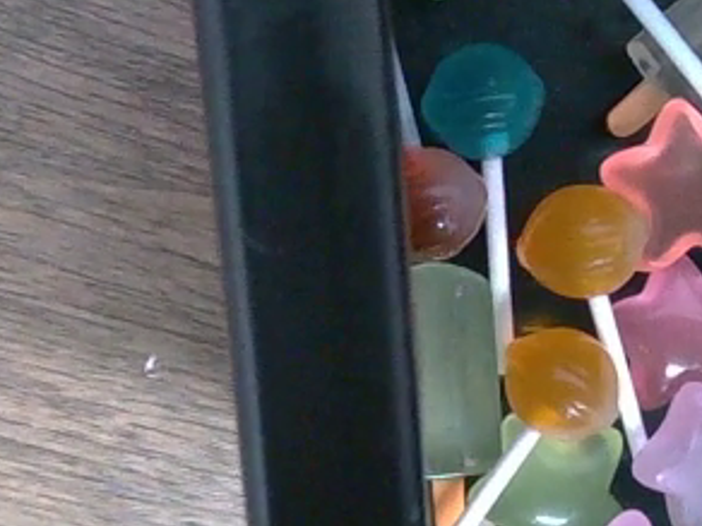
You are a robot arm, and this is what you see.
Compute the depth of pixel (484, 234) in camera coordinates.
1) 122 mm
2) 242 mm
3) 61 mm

1

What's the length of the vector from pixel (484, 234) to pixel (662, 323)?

26 mm

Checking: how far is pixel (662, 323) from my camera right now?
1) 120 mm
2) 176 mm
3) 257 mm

1

